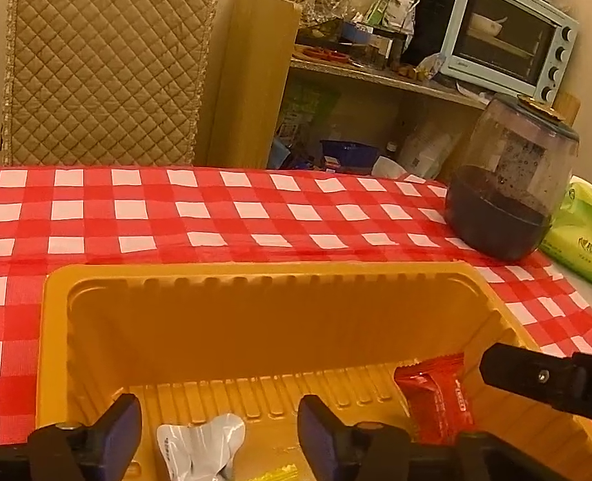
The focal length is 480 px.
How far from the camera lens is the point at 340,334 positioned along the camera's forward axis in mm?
289

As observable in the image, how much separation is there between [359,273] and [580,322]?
30.8 centimetres

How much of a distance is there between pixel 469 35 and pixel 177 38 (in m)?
0.694

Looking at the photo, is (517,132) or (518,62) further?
(518,62)

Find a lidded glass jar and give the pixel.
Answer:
[512,189]

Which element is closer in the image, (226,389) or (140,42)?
(226,389)

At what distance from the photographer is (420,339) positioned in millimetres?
319

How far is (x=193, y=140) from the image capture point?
3.394 ft

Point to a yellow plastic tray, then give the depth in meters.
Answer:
(267, 272), 0.258 meters

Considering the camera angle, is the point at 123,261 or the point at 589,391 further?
the point at 123,261

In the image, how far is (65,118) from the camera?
0.899 metres

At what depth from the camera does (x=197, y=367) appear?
258 mm

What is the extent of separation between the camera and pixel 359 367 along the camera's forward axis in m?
0.305

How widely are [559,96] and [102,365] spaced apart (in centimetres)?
142.7

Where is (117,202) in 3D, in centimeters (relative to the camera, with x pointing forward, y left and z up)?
(39.6, 15.4, 3.5)

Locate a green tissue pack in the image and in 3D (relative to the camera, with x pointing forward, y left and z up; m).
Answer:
(590, 246), at (0.528, -0.377, 0.002)

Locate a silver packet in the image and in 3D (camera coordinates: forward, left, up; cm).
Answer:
[197,459], at (19.5, 4.2, -9.7)

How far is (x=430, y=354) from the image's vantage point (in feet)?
1.050

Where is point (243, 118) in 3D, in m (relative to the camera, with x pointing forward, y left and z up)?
(1.053, 0.112, 0.275)

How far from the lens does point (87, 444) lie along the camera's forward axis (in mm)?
89

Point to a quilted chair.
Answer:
[104,67]

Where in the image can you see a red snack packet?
(434,402)

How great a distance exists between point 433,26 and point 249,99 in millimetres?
504
